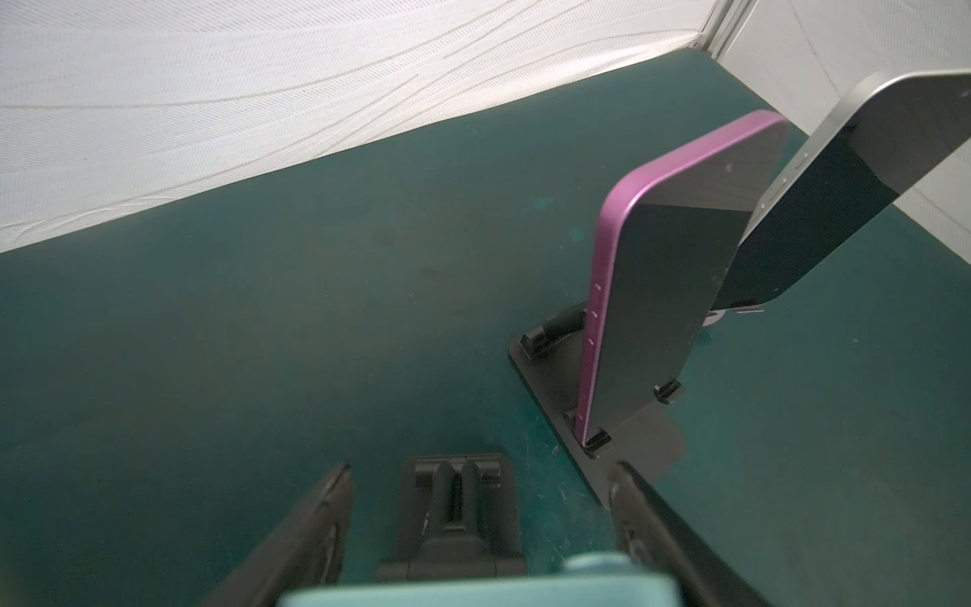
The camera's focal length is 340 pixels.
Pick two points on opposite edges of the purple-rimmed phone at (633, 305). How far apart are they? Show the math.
Actual size ≈ 13.5 cm
Opposite edges: (574, 433), (716, 129)
Size in pixels = √((716 − 574)² + (433 − 129)²) = 336 px
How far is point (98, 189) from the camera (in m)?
0.29
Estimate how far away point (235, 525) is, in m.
0.20
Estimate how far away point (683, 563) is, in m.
0.06
